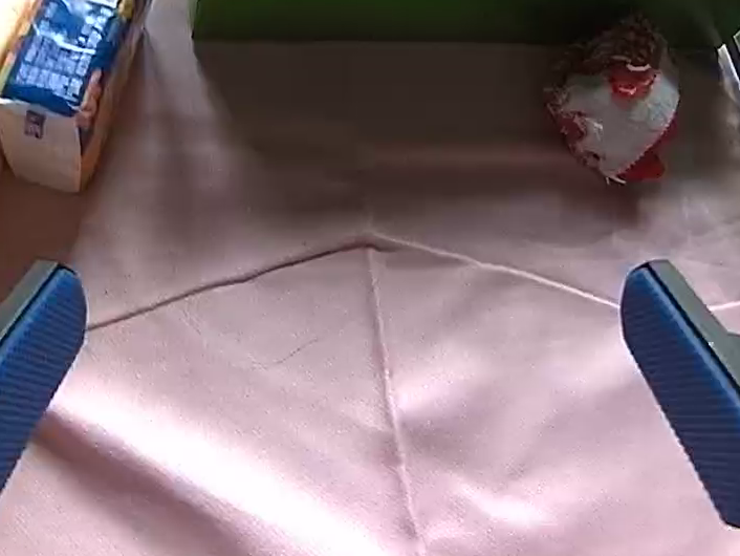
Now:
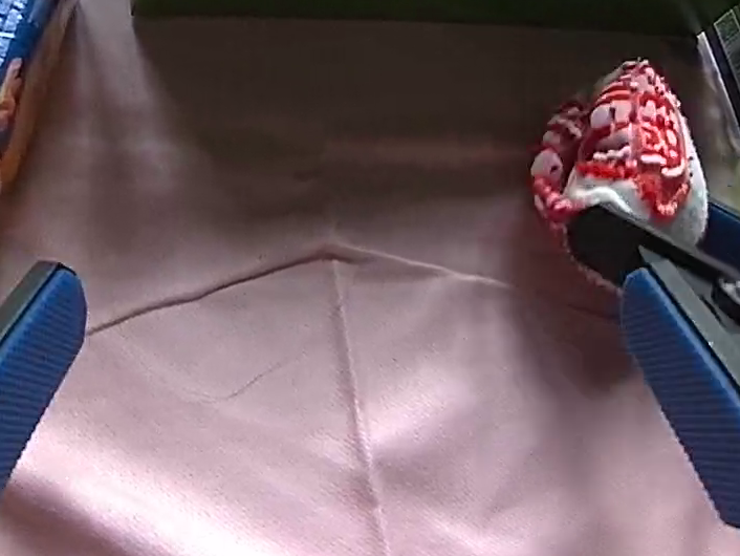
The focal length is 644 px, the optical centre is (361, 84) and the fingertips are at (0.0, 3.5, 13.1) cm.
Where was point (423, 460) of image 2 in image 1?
[446, 426]
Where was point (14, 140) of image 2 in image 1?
[92, 141]
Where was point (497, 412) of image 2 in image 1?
[516, 387]
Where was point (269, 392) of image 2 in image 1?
[309, 361]
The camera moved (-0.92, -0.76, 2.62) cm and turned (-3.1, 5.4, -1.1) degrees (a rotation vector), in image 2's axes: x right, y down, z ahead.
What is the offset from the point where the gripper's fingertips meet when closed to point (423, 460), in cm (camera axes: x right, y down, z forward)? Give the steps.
Match in image 1: (446, 426)
Lens distortion: too large to triangulate
Depth ≈ 14.6 cm
Right of the camera ≈ 1.6 cm
Down from the camera ≈ 9.7 cm
From the fingertips = (right, down, depth) - fingertips = (1.6, 9.7, 14.6) - (0.0, 3.5, 13.1) = (1.6, 6.2, 1.5) cm
Between the fingers? no
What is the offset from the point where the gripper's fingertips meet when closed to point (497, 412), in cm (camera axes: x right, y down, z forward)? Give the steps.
Match in image 1: (516, 387)
Lens distortion: large, but it mostly cancels out here
Corrected for the turn = (516, 387) rotated by (3.1, -5.4, 1.1) degrees = (445, 343)
Disparity in y = 343 - 412 = -69 px
Pixels from centre = 343 - 84 = 259 px
Depth = (focal length * move down - pixels from centre * move ahead) / disparity = (644 * (-0.76) - 259 * 2.62) / (-69) = (-489.44 - 678.58) / (-69) = -1168.02 / (-69) = 16.9 cm
Right of the camera ≈ 4.0 cm
Down from the camera ≈ 9.6 cm
From the fingertips = (right, down, depth) - fingertips = (4.0, 9.6, 16.9) - (0.0, 3.5, 13.1) = (4.0, 6.1, 3.8) cm
Between the fingers? no
